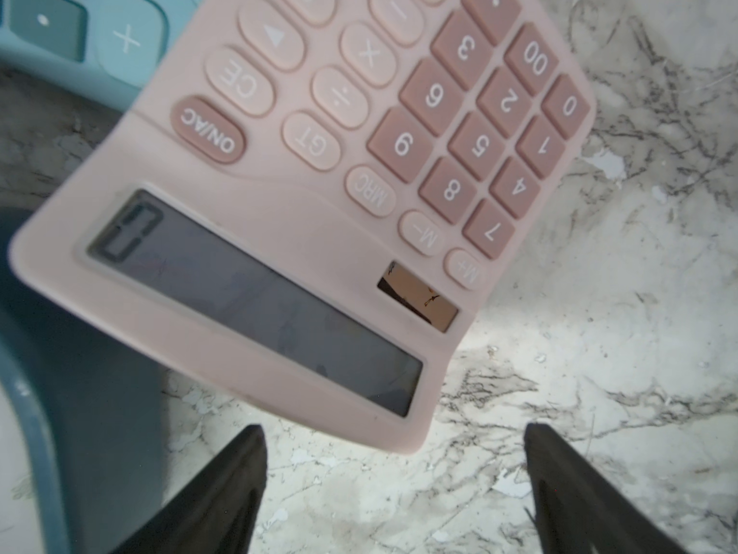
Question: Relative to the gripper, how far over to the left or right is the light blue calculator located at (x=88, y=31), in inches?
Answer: Roughly 3.4 inches to the left for the light blue calculator located at (x=88, y=31).

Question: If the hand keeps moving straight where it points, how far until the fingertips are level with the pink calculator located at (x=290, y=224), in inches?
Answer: 0.6 inches in the pointing direction.

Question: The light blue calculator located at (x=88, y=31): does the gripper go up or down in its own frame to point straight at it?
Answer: In the end effector's frame, the vertical direction toward the light blue calculator located at (x=88, y=31) is up.

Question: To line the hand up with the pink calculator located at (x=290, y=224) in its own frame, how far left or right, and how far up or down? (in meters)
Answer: In the gripper's own frame, pointing the fingers straight at the pink calculator located at (x=290, y=224) calls for a shift of 0.026 meters to the left and 0.059 meters up.

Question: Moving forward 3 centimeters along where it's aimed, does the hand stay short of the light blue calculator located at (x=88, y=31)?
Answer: yep

